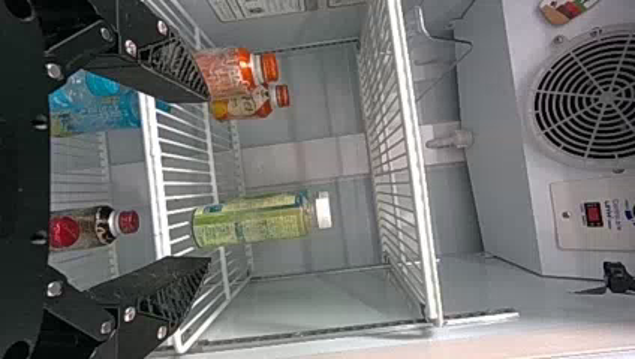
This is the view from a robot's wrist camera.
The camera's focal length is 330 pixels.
Prompt: I need to know which of the green bottle at pixel (x=255, y=219) and the surface at (x=241, y=33) is farther from the camera. Answer in a sentence.
Response: It would be the surface at (x=241, y=33).

Prompt: How far away does the surface at (x=274, y=199) sit from the point where this was shot (meters)? Tell me briefly.
Response: Around 0.426 metres.

Prompt: Is the surface at (x=95, y=126) or the surface at (x=210, y=341) the nearer one? Answer in a sentence.
Response: Pretty sure it's the surface at (x=210, y=341).

Prompt: whether the surface at (x=358, y=71) is farther from the viewer than the surface at (x=313, y=292)
Yes or no?
Response: Yes

Prompt: Checking: how far is the surface at (x=379, y=184) from my camera right now (meters)? Tell me briefly.
Response: Maybe 0.627 metres.

Prompt: Can you measure the green bottle at pixel (x=255, y=219) to the surface at (x=358, y=71) (meters)? Answer in a sentence.
Response: It's about 0.421 metres.

